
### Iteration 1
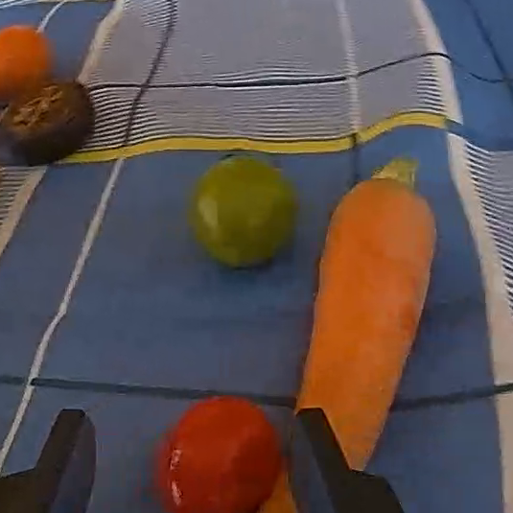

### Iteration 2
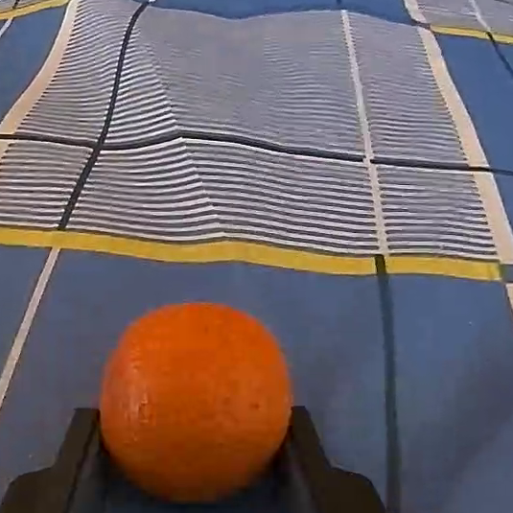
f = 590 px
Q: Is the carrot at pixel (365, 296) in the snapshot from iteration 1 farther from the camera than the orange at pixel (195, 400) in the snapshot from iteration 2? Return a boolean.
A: True
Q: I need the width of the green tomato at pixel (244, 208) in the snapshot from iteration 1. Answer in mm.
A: Around 33mm
